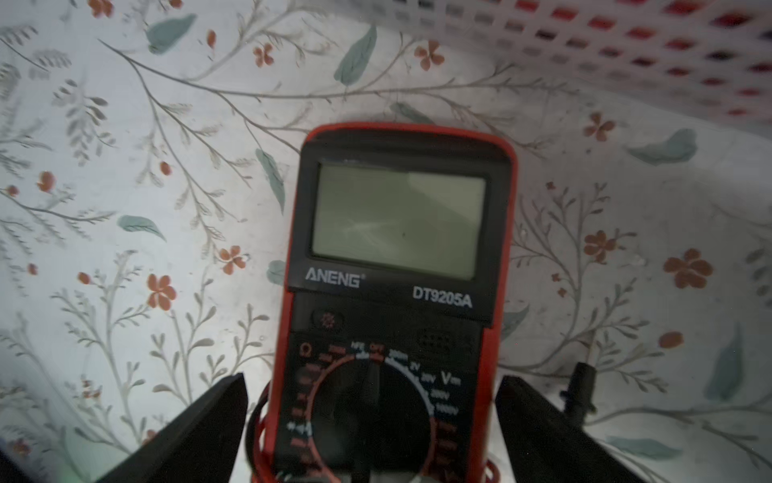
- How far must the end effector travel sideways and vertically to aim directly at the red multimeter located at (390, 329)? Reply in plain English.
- 0.5 centimetres right and 1.5 centimetres up in the gripper's own frame.
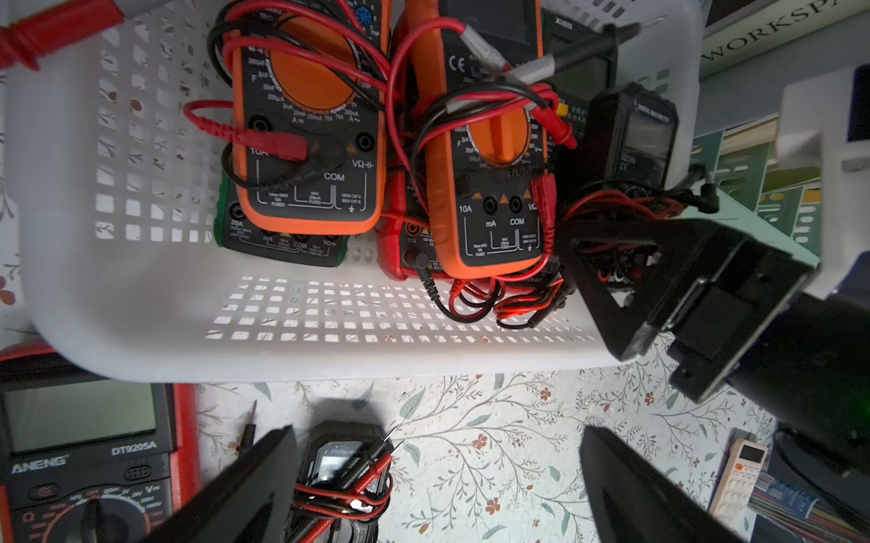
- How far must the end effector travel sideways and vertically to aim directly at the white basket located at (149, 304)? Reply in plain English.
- 12.7 centimetres left and 1.4 centimetres up in the gripper's own frame.
